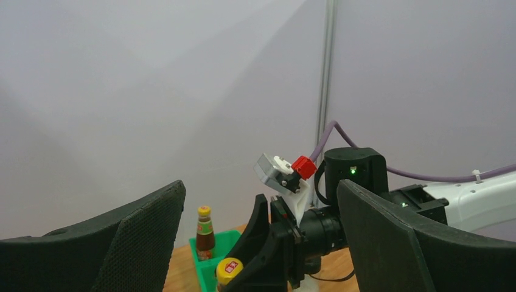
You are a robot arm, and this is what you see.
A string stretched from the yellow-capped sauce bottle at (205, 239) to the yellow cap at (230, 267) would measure 38.7 centimetres.
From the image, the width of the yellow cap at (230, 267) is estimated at 3.3 centimetres.
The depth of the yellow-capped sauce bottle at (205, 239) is 67.5 centimetres.
